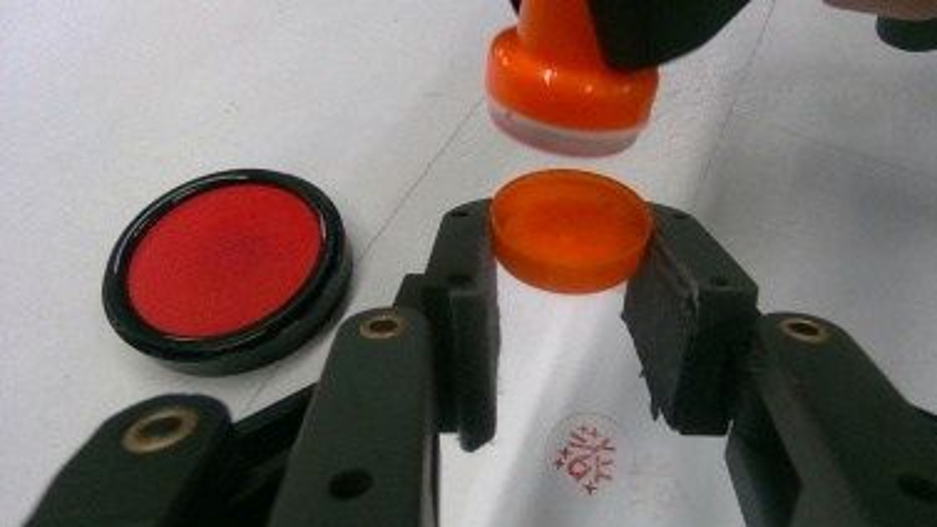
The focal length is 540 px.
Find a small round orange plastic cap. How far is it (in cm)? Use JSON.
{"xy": [567, 217], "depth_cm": 8.7}
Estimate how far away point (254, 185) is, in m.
0.175
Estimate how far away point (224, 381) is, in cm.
15.3
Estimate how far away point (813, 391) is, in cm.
6.3
